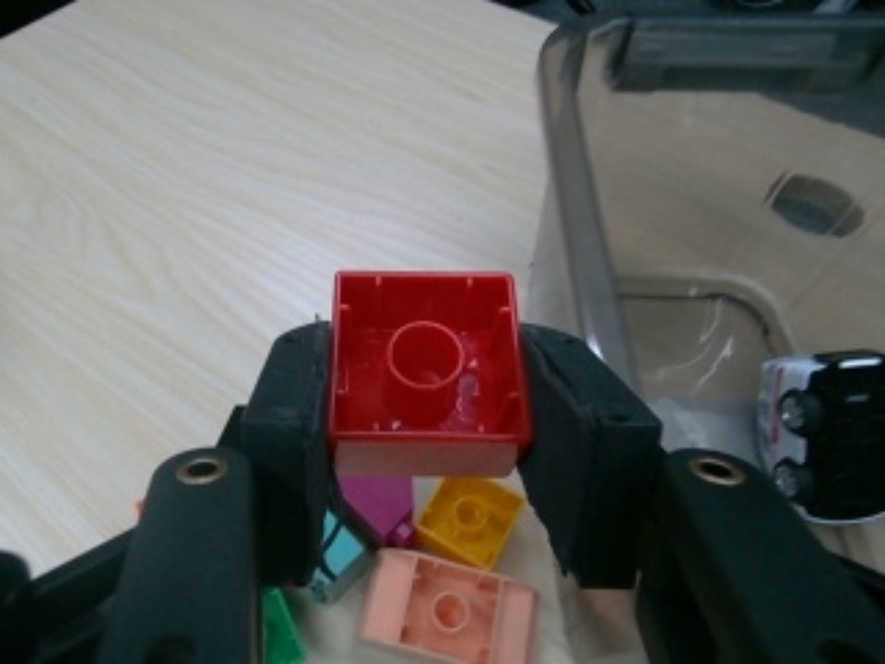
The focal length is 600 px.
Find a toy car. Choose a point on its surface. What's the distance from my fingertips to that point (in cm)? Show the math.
Where the fingertips would meet: pixel (419, 366), depth ≈ 11.2 cm
Toy car: pixel (839, 430), depth ≈ 21.7 cm
Ahead = object depth − fingertip depth = 21.7 − 11.2 = 10.5 cm
Right of the fingertips ≈ 16.1 cm
Down from the fingertips ≈ 3.0 cm
Distance = √(ahead² + right² + down²) = √(10.5² + 16.1² + 3.0²) = 19.5 cm
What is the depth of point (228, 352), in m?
0.30
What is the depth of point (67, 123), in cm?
40.5
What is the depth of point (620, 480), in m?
0.07
